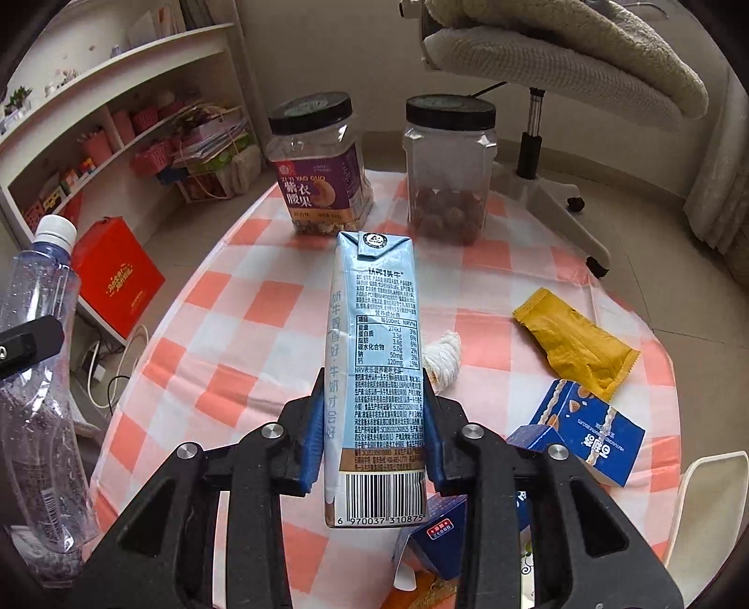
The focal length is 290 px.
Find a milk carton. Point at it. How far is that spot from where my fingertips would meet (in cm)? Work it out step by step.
Where the fingertips would meet: at (377, 386), depth ≈ 12.9 cm
Milk carton: at (377, 375), depth ≈ 9.7 cm
Forward = object depth − fingertip depth = 9.7 − 12.9 = -3.2 cm
Right of the fingertips ≈ 0.0 cm
Down from the fingertips ≈ -1.3 cm
Total distance = √(forward² + right² + down²) = √((-3.2)² + 0.0² + (-1.3)²) = 3.5 cm
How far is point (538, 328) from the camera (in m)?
0.233
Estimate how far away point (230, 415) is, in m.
0.227
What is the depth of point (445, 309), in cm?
27.0
